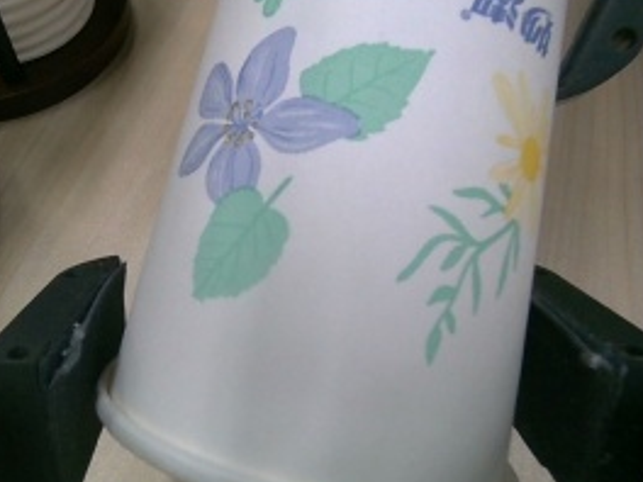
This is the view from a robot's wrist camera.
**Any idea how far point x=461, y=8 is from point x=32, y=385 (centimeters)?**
About 6.2 cm.

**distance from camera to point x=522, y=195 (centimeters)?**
6.3 cm from the camera.

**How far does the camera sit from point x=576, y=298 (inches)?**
I'd estimate 3.1 in.

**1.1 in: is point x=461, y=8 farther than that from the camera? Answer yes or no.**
yes

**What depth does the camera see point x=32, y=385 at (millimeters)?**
It's 55 mm away.

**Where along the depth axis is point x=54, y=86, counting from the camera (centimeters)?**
Depth: 17.6 cm.

